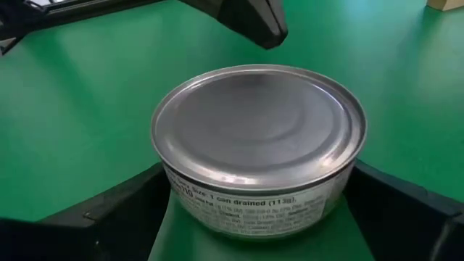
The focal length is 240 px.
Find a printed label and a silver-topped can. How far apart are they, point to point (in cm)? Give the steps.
Printed label: pixel (274, 214), depth: about 7.6 cm
Silver-topped can: pixel (259, 125), depth: about 8.7 cm
Difference across the image: about 2.9 cm
Depth difference = 8.7 - 7.6 = 1.1 cm
Total distance = sqrt(difference across the image^2 + depth difference^2) = sqrt(2.9^2 + 1.1^2) = 3.1 cm
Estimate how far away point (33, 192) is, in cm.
12.6
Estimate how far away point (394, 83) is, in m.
0.152
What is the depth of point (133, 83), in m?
0.184
